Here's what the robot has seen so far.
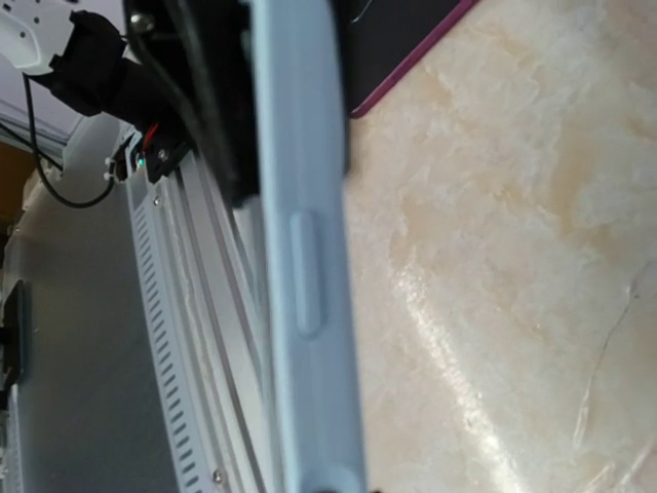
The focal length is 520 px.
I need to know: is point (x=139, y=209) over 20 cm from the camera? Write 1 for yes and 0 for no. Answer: 1
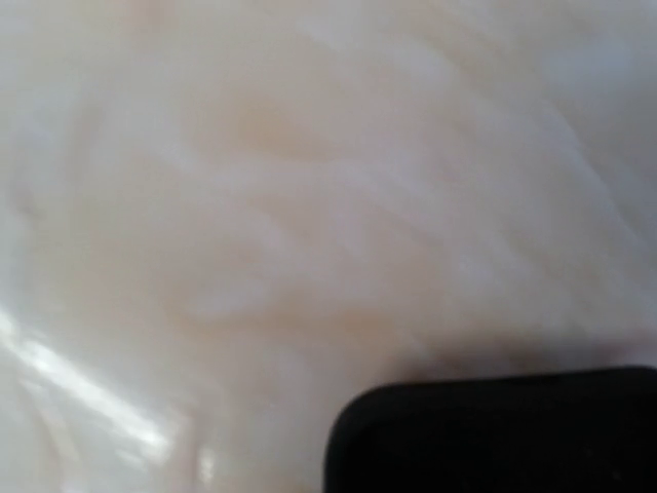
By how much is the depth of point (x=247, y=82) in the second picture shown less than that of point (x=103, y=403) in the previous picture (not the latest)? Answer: 37 cm.
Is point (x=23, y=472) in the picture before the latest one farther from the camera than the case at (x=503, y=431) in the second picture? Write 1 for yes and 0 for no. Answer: 1
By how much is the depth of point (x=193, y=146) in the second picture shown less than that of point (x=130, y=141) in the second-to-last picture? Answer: 49 cm.
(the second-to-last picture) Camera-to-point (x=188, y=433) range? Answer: 38 cm.
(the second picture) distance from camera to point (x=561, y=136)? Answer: 11 cm.
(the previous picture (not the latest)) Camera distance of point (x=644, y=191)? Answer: 22 cm.
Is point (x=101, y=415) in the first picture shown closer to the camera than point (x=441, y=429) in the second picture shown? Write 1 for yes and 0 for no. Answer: 0
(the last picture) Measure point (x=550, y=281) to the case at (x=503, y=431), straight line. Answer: 4 cm.
